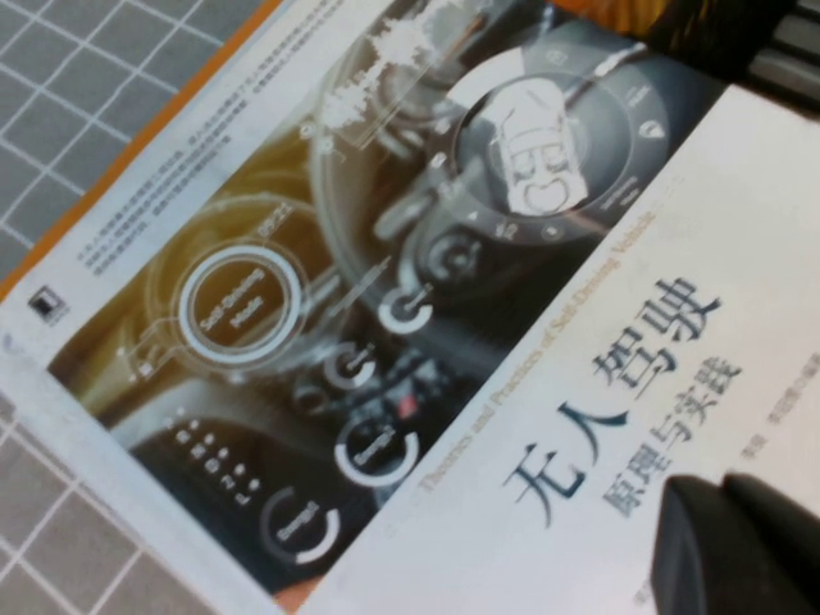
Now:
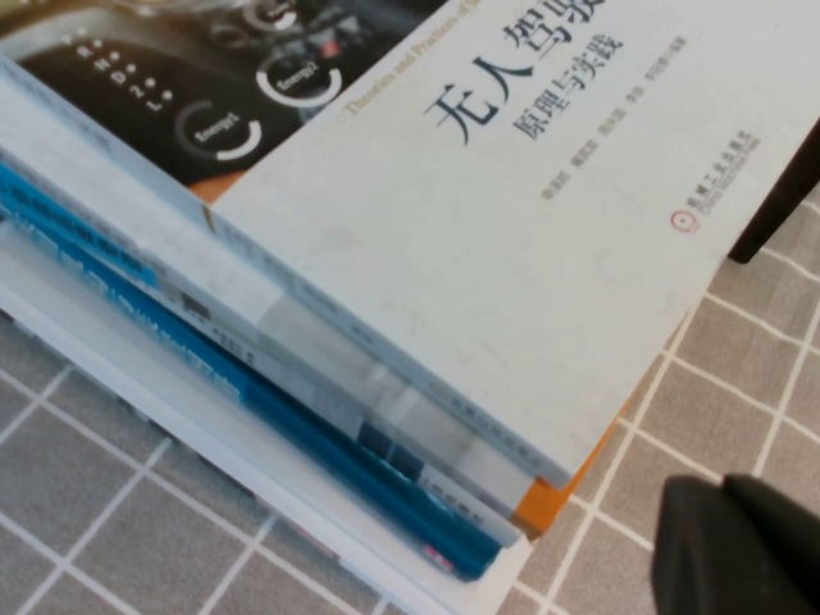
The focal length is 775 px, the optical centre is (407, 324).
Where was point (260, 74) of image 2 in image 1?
[339, 447]
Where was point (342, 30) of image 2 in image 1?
[420, 379]
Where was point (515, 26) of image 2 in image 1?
[608, 354]
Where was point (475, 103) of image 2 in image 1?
[560, 468]
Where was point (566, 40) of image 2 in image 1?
[670, 369]
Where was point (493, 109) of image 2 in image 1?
[580, 476]
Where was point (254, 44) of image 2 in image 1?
[334, 408]
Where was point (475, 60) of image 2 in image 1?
[561, 408]
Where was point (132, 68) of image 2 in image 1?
[224, 453]
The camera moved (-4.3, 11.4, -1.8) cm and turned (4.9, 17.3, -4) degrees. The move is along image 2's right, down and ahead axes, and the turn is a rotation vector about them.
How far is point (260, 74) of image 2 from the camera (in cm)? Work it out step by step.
Match in image 1: (339, 447)
Lens distortion: small
With the camera's turn undone = (339, 447) rotated by (-4.9, -17.3, 4) degrees = (73, 515)
Parallax in y = 515 - 74 = 441 px
Pixels from centre = 515 - 324 = 191 px
Depth = (focal length * move down - pixels from centre * move ahead) / parallax = (775 * 11.4 - 191 * (-1.8)) / 441 = (8835 - (-343.8)) / 441 = 9178.8 / 441 = 20.8 cm
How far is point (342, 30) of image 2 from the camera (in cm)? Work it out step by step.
Match in image 1: (420, 379)
Lens distortion: small
With the camera's turn undone = (420, 379) rotated by (-4.9, -17.3, 4) degrees = (172, 443)
Parallax in y = 443 - 30 = 413 px
Pixels from centre = 443 - 324 = 119 px
Depth = (focal length * move down - pixels from centre * move ahead) / parallax = (775 * 11.4 - 119 * (-1.8)) / 413 = (8835 - (-214.2)) / 413 = 9049.2 / 413 = 21.9 cm
